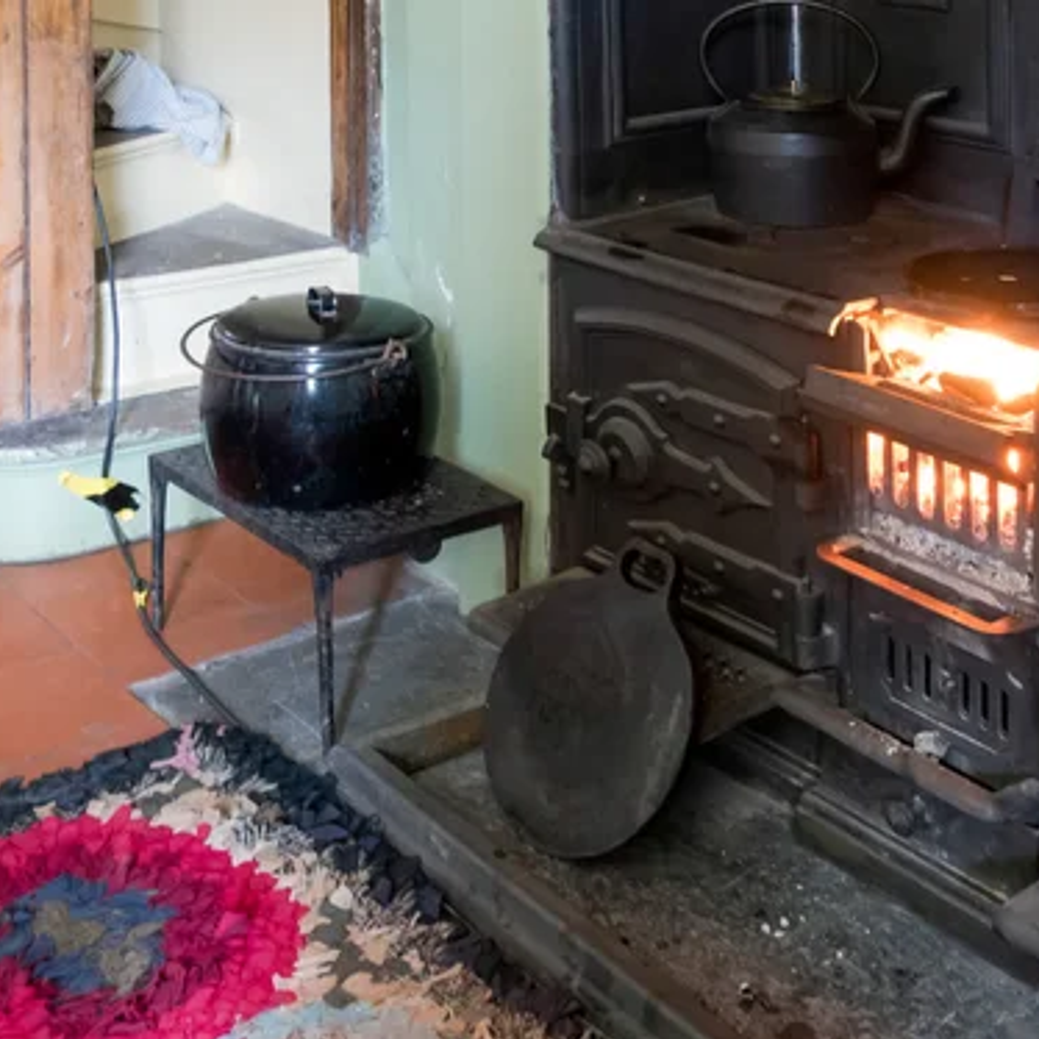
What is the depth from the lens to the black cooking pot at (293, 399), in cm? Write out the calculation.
Opposite edges: (183, 357), (436, 357)
Physical span across the view ≈ 33.7 cm
Span in pixels = 436 - 183 = 253 px
Focal length ≈ 1830 px
Distance = focal length * physical span / span in pixels = 1830 * 33.7 / 253 = 243.8 cm
